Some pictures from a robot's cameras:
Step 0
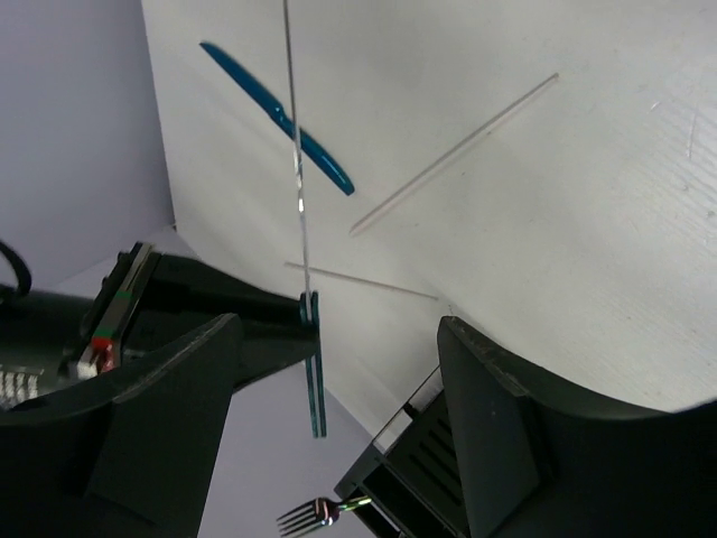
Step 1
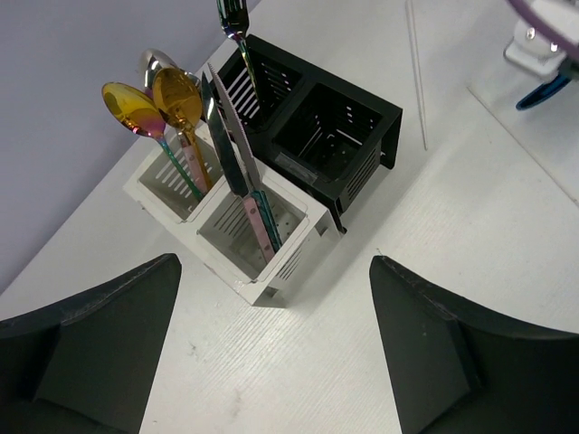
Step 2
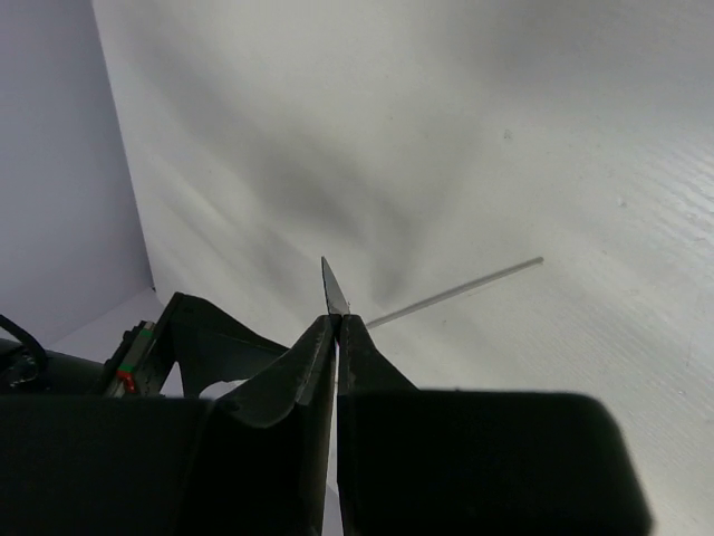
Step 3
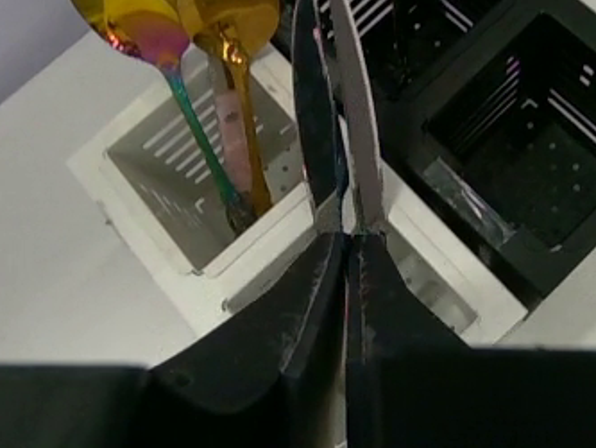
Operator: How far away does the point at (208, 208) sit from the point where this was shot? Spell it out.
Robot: four hundred fourteen millimetres
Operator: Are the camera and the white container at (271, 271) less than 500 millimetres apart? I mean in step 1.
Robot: yes
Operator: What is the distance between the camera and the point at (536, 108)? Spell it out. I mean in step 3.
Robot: three hundred eighty-five millimetres
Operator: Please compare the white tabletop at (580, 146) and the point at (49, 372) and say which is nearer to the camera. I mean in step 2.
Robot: the white tabletop at (580, 146)
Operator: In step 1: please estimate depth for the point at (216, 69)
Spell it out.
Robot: five hundred thirty-seven millimetres
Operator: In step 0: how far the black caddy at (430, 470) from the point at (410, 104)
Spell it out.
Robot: two hundred sixty-seven millimetres
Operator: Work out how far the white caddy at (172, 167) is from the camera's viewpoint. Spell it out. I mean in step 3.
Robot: three hundred sixty-eight millimetres
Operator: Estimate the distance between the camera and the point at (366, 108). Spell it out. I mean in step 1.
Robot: three hundred twenty-six millimetres
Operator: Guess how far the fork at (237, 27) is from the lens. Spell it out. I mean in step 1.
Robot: three hundred fifty-six millimetres
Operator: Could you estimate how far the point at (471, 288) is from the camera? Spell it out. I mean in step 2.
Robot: two hundred fifty-one millimetres
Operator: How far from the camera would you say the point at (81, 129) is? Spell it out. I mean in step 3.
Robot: four hundred eighty-two millimetres
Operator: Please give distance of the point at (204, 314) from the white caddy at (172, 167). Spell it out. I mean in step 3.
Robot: one hundred millimetres
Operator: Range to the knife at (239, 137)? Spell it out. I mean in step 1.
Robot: three hundred three millimetres
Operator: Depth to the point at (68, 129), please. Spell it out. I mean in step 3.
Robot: four hundred eighty-five millimetres
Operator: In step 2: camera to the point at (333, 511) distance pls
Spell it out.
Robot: seventy-two millimetres
